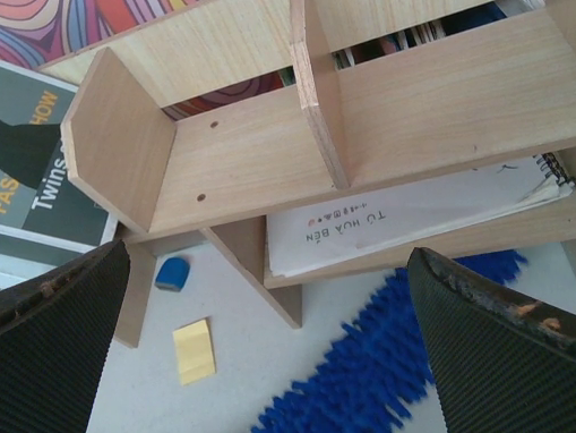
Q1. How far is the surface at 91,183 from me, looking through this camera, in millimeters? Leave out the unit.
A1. 347

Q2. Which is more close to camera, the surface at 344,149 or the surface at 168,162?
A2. surface at 344,149

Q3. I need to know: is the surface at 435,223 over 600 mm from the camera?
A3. no

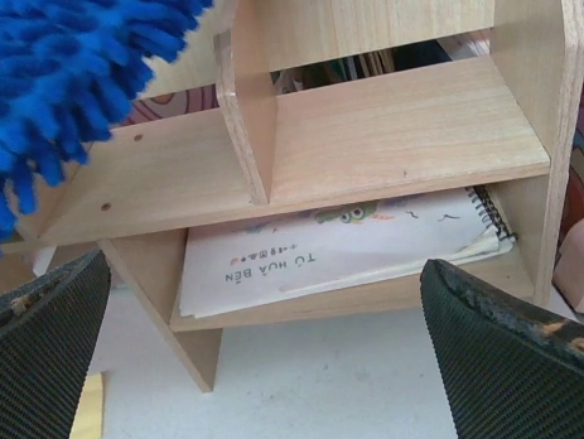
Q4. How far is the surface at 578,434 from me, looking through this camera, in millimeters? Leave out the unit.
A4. 78

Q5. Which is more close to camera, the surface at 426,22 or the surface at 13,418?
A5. surface at 13,418

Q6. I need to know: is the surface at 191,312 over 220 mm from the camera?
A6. yes

